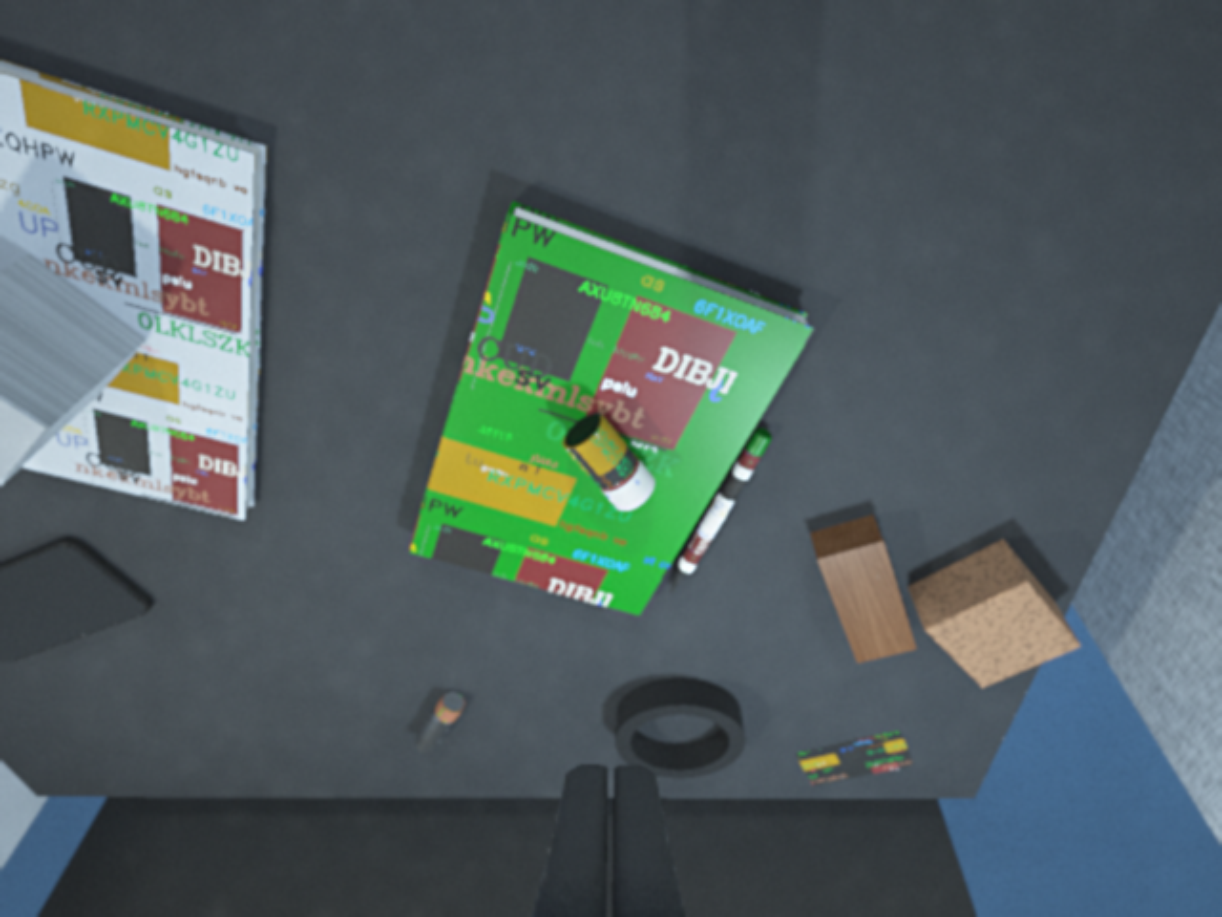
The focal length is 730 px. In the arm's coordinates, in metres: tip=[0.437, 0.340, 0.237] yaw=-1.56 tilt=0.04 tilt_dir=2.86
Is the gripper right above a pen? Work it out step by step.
Pen: at (722, 503)
Spot straight below the gripper: (625, 212)
Gap right in the picture ≈ 0.061 m
Gap up in the picture ≈ -0.168 m
Picture right, in the arm's axes = (cos(yaw), sin(yaw)) = (cos(-1.56), sin(-1.56)) = (0.011, -1.000)
Picture up, in the arm's axes = (-sin(yaw), cos(yaw)) = (1.000, 0.011)
Move = gap right * picture right + gap up * picture up = 0.061 * (0.011, -1.000) + (-0.168) * (1.000, 0.011) = (-0.167, -0.063) m
Goal = tip + move = (0.437, 0.340) + (-0.167, -0.063) = (0.270, 0.277) m
Length of the move = sqrt((-0.167)^2 + (-0.063)^2) = 0.178 m
Lined up (within 0.02 m)? 0.178 >= 0.02, so no
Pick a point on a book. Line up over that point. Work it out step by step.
Book: at (619, 363)
Spot straight below the gripper: (625, 212)
Gap right in the picture ≈ -0.002 m
Gap up in the picture ≈ -0.070 m
Picture right, in the arm's axes = (cos(yaw), sin(yaw)) = (cos(-1.56), sin(-1.56)) = (0.011, -1.000)
Picture up, in the arm's axes = (-sin(yaw), cos(yaw)) = (1.000, 0.011)
Move = gap right * picture right + gap up * picture up = -0.002 * (0.011, -1.000) + (-0.070) * (1.000, 0.011) = (-0.070, 0.001) m
Goal = tip + move = (0.437, 0.340) + (-0.070, 0.001) = (0.367, 0.341) m
Length of the move = sqrt((-0.070)^2 + 0.001^2) = 0.070 m
Lined up already (within 0.02 m)? 0.070 >= 0.02, so no
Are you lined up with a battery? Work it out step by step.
Battery: at (608, 461)
Spot straight below the gripper: (625, 212)
Gap right in the picture ≈ -0.006 m
Gap up in the picture ≈ -0.113 m
Picture right, in the arm's axes = (cos(yaw), sin(yaw)) = (cos(-1.56), sin(-1.56)) = (0.011, -1.000)
Picture up, in the arm's axes = (-sin(yaw), cos(yaw)) = (1.000, 0.011)
Move = gap right * picture right + gap up * picture up = -0.006 * (0.011, -1.000) + (-0.113) * (1.000, 0.011) = (-0.113, 0.005) m
Goal = tip + move = (0.437, 0.340) + (-0.113, 0.005) = (0.324, 0.345) m
Length of the move = sqrt((-0.113)^2 + 0.005^2) = 0.113 m
Lined up (within 0.02 m)? 0.113 >= 0.02, so no
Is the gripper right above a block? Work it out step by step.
Block: at (50, 358)
Spot straight below the gripper: (625, 212)
Gap right in the picture ≈ -0.254 m
Gap up in the picture ≈ -0.048 m
Picture right, in the arm's axes = (cos(yaw), sin(yaw)) = (cos(-1.56), sin(-1.56)) = (0.011, -1.000)
Picture up, in the arm's axes = (-sin(yaw), cos(yaw)) = (1.000, 0.011)
Move = gap right * picture right + gap up * picture up = -0.254 * (0.011, -1.000) + (-0.048) * (1.000, 0.011) = (-0.051, 0.253) m
Goal = tip + move = (0.437, 0.340) + (-0.051, 0.253) = (0.386, 0.593) m
Length of the move = sqrt((-0.051)^2 + 0.253^2) = 0.258 m
Lined up (within 0.02 m)? 0.258 >= 0.02, so no
